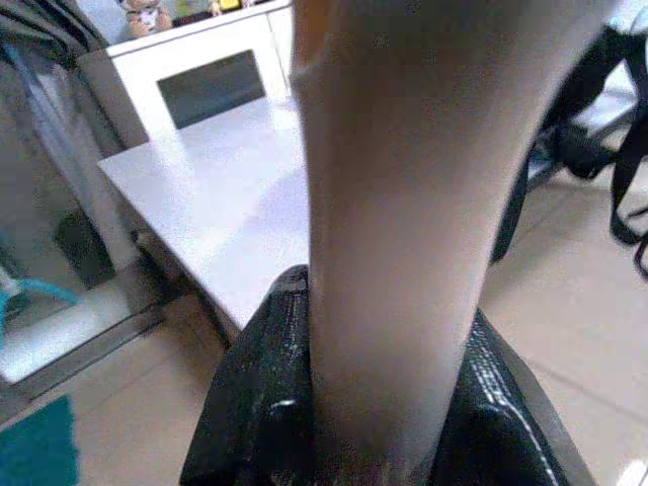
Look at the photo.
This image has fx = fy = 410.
Where along the depth axis is the spot at pixel (577, 458), counting from the camera in centimetres? No need to be exact.
5
Depth estimate for the spot at pixel (140, 245), please. Answer in centimetres. No need to be exact.
109
I want to know how far the pale broom handle at pixel (405, 203) is from the camera. Answer in centimetres. No need to be exact.
6
I'd like to know how much farther the spot at pixel (177, 82) is than the spot at pixel (175, 213) from where the camera is. Answer in centimetres. No need to be exact.
33
Check: the spot at pixel (53, 33) nearer than 40 cm to camera?
No.
Estimate the camera's range to the spot at pixel (248, 267). Answer in centimetres. No need to be exact.
35
